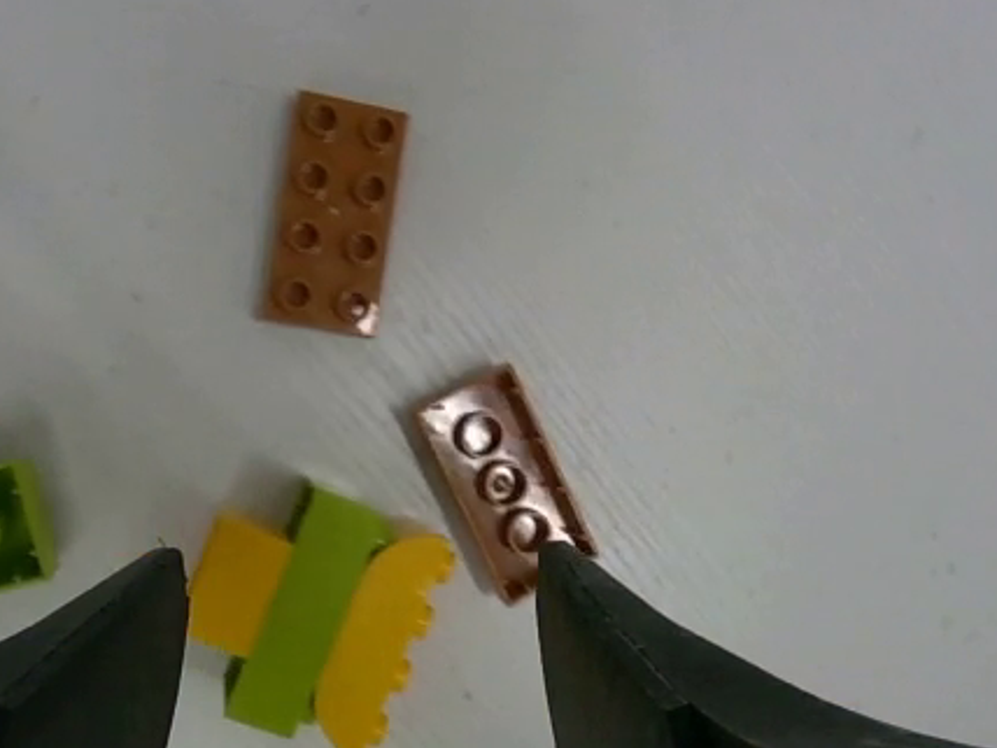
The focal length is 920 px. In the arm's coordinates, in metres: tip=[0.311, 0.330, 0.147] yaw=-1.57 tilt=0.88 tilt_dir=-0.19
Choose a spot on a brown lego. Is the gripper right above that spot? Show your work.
Brown lego: pixel (485, 434)
Where the gripper would land: (297, 519)
Gap right in the picture ≈ 0.057 m
Gap up in the picture ≈ 0.021 m
Picture right, in the arm's axes = (cos(yaw), sin(yaw)) = (cos(-1.57), sin(-1.57)) = (0.001, -1.000)
Picture up, in the arm's axes = (-sin(yaw), cos(yaw)) = (1.000, 0.001)
Move = gap right × picture right + gap up × picture up = 0.057 × (0.001, -1.000) + 0.021 × (1.000, 0.001) = (0.021, -0.057) m
New position = tip + move = (0.311, 0.330) + (0.021, -0.057) = (0.332, 0.273) m
Distance to move = √(0.021² + (-0.057)²) = 0.061 m
Lined up (within 0.02 m)? 0.061 ≥ 0.02, so no
